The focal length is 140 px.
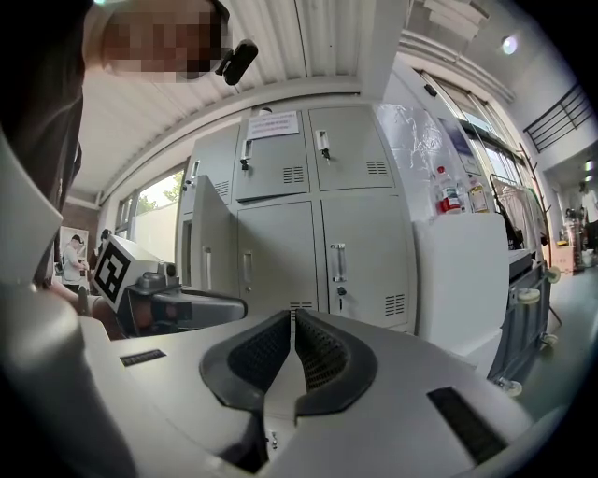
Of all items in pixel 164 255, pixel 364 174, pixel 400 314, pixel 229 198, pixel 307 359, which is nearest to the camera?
pixel 307 359

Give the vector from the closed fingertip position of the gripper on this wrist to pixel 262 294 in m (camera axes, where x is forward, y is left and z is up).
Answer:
(0.331, 0.103, -0.122)

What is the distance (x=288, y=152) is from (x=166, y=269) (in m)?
0.511

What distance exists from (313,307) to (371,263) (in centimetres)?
21.8

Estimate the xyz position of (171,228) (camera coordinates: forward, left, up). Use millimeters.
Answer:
(1481, 1607, 162)

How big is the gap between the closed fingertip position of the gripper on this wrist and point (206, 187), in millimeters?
285

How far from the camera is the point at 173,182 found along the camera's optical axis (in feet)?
5.201

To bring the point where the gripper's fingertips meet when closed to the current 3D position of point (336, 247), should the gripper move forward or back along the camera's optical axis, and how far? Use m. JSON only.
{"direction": "forward", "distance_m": 0.296}

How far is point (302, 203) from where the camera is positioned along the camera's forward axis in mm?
449

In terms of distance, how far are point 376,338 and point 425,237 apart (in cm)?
46.7

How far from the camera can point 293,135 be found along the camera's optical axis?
48.3 centimetres

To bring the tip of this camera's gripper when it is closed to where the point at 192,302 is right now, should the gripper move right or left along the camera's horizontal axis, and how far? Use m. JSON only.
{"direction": "left", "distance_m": 0.102}

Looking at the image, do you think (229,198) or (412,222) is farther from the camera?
(229,198)

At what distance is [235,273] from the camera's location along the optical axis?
0.460 meters

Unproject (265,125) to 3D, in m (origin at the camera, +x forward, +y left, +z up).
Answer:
(0.500, 0.129, 0.492)

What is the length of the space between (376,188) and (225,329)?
20.24 inches

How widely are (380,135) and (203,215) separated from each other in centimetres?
65.8

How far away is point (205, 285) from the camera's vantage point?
0.783ft

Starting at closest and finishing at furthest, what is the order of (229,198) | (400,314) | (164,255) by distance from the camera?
(400,314) → (229,198) → (164,255)

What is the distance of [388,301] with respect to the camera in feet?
1.204

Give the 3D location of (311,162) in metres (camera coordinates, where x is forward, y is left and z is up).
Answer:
(0.461, -0.055, 0.275)

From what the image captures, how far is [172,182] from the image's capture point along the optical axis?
159.0 cm

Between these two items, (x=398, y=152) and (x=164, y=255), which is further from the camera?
(x=164, y=255)

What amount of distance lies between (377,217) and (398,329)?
36.7 cm

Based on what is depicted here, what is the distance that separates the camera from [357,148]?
0.442 metres

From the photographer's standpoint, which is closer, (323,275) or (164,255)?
(323,275)

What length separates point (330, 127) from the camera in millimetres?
469
